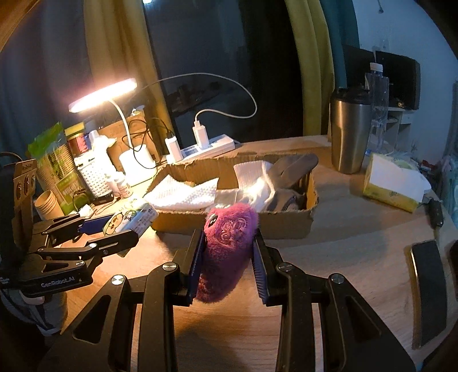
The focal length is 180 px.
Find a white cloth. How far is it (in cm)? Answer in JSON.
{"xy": [171, 195], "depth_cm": 26.0}
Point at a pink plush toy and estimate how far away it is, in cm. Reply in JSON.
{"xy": [229, 229], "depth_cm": 10.9}
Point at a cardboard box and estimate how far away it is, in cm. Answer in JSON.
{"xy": [277, 225], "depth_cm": 20.8}
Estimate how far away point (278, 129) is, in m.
0.923
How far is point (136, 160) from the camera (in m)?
0.430
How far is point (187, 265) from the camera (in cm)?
8.1
